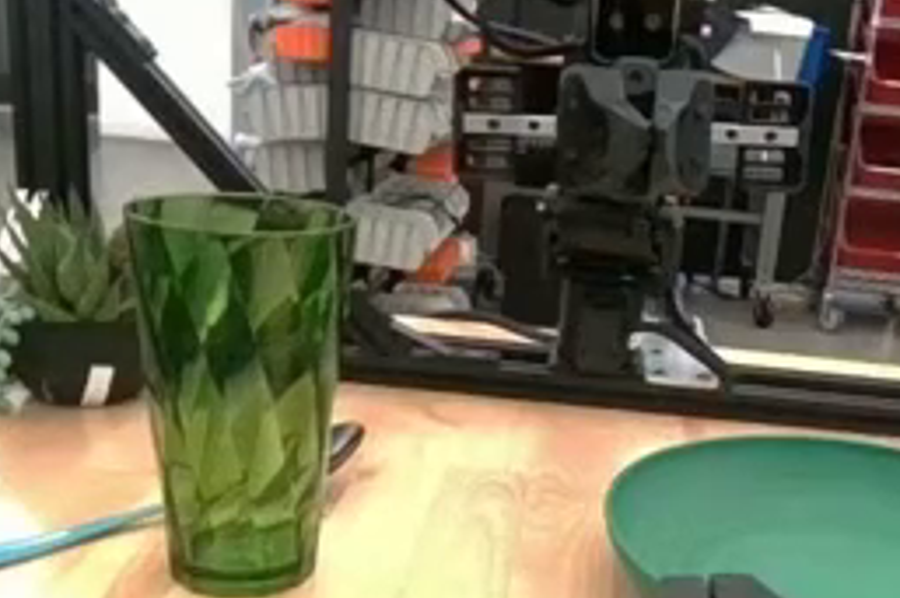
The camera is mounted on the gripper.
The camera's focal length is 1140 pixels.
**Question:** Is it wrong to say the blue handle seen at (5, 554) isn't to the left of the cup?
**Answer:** Yes

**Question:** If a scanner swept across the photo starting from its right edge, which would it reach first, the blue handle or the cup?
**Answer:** The cup

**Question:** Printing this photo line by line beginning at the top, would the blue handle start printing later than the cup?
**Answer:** Yes

